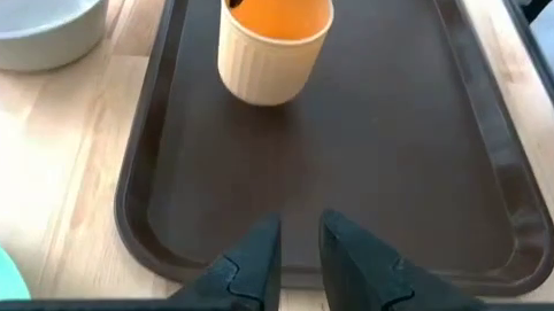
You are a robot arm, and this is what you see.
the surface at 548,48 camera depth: 1935 millimeters
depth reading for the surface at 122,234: 260 millimeters
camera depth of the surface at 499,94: 388 millimeters
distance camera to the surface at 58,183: 296 millimeters
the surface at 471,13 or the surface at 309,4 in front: The surface at 309,4
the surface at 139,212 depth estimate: 282 millimeters
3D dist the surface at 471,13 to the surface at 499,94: 175 millimeters
